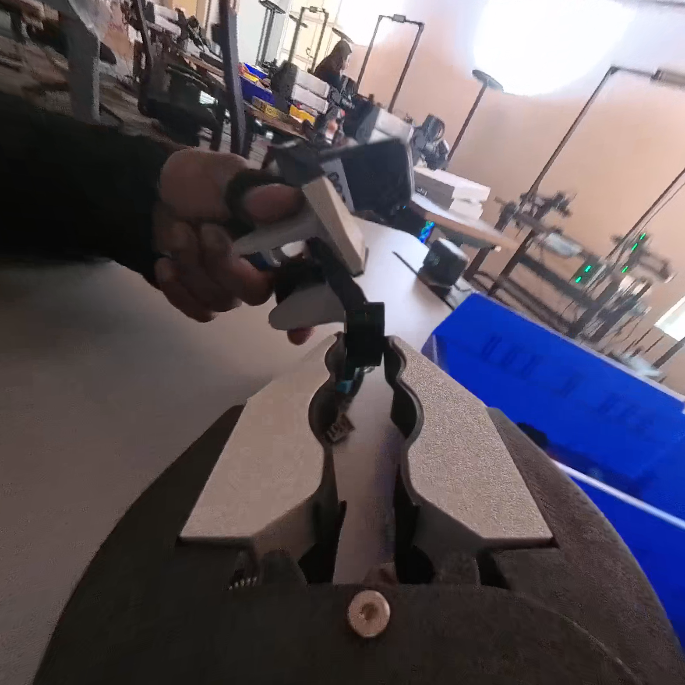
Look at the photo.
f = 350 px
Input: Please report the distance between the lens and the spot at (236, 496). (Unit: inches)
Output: 2.8
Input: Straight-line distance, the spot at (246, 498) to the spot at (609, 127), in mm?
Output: 4432
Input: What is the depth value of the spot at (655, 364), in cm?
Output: 278.3
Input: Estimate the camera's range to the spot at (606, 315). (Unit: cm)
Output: 263.7
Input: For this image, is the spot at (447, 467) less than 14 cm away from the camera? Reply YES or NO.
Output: YES
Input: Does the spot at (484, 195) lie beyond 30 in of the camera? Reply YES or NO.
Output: YES
